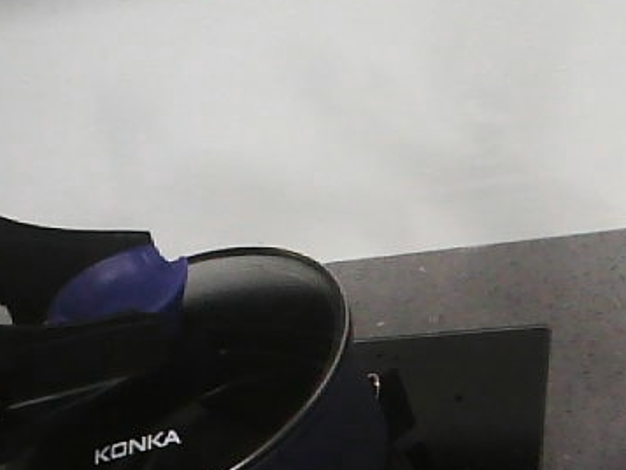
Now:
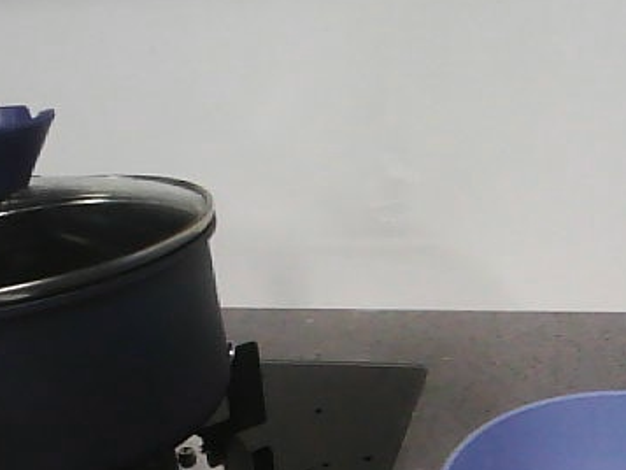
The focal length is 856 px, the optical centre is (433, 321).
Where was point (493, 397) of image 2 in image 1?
[621, 353]
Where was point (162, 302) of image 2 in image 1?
[328, 426]
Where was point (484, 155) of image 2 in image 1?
[574, 83]
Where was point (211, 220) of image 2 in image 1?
[349, 324]
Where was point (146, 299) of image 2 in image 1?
[316, 433]
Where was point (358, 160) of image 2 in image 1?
[443, 110]
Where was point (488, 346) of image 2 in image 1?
[605, 284]
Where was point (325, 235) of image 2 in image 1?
[421, 185]
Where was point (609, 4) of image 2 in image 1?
out of view
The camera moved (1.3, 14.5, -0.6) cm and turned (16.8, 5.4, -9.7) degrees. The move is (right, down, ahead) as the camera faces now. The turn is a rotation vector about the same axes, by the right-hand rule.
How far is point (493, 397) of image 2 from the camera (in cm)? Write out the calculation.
Same point in image 1: (621, 353)
Lens distortion: small
Corrected for the turn = (621, 353) rotated by (-16.8, -5.4, 9.7) degrees = (516, 638)
Shift in y = 638 - 397 = 241 px
Pixels from centre = 638 - 321 = 317 px
Depth = (focal length * move down - pixels from centre * move ahead) / shift = (856 * 14.5 - 317 * (-0.6)) / 241 = (12412 - (-190.2)) / 241 = 12602.2 / 241 = 52.3 cm
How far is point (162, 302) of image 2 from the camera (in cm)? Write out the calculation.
Same point in image 1: (328, 426)
Lens distortion: small
Corrected for the turn = (328, 426) rotated by (-16.8, -5.4, 9.7) degrees = (192, 672)
Shift in y = 672 - 302 = 370 px
Pixels from centre = 672 - 321 = 351 px
Depth = (focal length * move down - pixels from centre * move ahead) / shift = (856 * 14.5 - 351 * (-0.6)) / 370 = (12412 - (-210.6)) / 370 = 12622.6 / 370 = 34.1 cm
